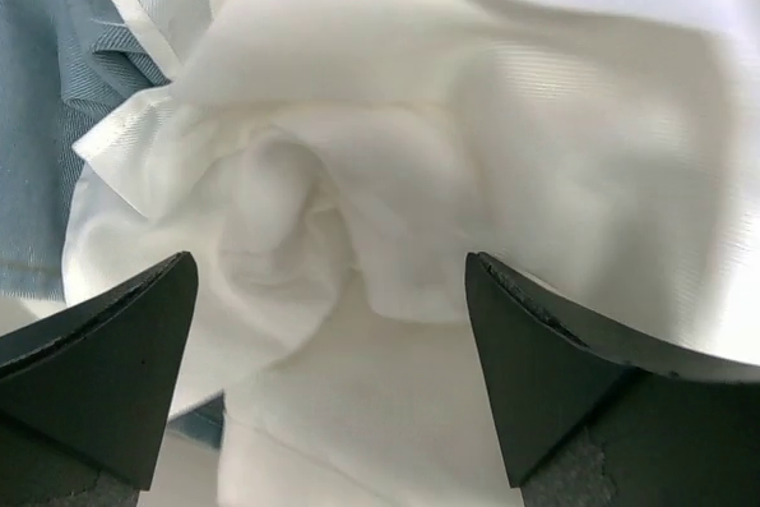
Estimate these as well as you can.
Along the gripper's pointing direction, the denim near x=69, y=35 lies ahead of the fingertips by 6.1 cm.
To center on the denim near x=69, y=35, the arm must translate left.
